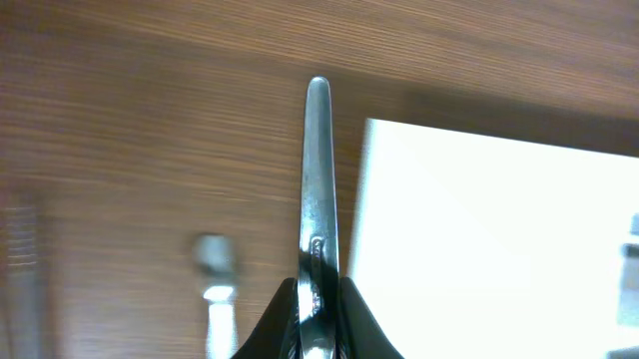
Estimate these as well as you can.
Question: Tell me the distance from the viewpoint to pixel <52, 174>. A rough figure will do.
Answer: 8 in

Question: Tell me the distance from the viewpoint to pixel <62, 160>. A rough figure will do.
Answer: 8 in

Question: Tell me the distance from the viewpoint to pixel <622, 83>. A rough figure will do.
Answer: 11 in

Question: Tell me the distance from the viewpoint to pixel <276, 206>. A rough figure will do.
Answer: 9 in

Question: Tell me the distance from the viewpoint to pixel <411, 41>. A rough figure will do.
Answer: 10 in

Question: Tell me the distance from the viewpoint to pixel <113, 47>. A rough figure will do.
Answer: 8 in

